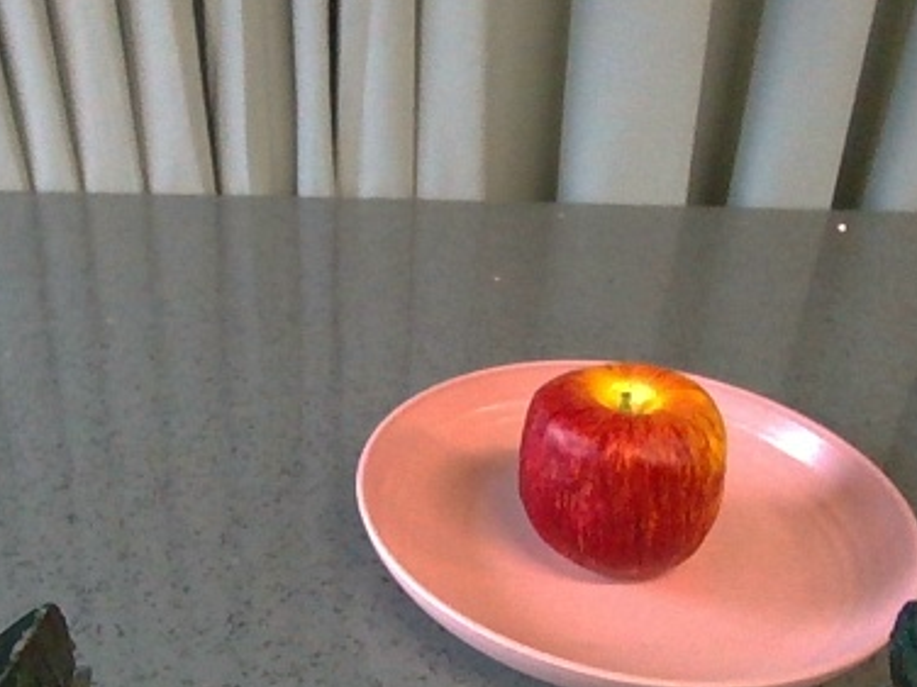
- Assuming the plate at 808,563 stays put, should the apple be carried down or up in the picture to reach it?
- down
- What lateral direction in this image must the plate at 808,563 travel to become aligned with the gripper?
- left
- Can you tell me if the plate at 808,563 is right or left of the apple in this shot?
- right
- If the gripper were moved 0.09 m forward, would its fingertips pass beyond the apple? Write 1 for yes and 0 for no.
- 0
